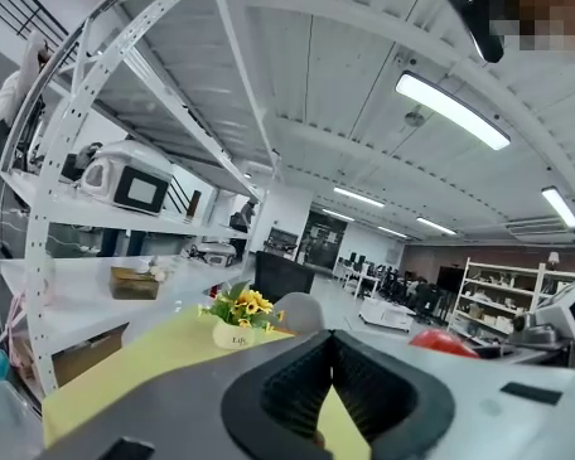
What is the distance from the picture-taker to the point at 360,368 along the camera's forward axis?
6.9 centimetres

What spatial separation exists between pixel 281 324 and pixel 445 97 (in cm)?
205.2

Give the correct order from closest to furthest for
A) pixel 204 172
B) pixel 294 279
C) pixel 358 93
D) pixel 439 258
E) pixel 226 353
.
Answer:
1. pixel 226 353
2. pixel 294 279
3. pixel 204 172
4. pixel 358 93
5. pixel 439 258

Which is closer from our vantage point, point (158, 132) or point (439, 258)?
point (158, 132)

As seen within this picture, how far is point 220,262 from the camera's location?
6.156 feet

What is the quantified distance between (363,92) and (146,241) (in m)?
4.35

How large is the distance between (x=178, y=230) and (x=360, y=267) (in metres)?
4.42

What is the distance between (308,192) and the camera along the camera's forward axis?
17.684 ft

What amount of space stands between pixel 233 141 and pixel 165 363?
6.293 feet

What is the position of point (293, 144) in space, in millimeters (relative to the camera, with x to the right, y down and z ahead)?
(73, -1653, 3531)

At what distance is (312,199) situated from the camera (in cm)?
533.9

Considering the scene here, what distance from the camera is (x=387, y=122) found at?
6.613 feet

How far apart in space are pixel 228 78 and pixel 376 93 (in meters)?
1.62

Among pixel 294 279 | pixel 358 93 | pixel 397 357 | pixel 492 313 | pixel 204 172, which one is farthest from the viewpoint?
pixel 492 313

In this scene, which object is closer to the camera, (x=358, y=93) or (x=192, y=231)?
(x=192, y=231)

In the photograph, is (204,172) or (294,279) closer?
(294,279)

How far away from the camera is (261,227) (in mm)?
5621

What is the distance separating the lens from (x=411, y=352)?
2.45 inches

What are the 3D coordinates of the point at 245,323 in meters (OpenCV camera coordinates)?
(-0.117, 0.243, 0.474)

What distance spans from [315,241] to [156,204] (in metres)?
4.51

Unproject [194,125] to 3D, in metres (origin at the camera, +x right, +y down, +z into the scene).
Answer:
(-0.398, -0.433, 0.732)

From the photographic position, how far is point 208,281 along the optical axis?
142.2cm

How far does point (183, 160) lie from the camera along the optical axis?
1.35 m
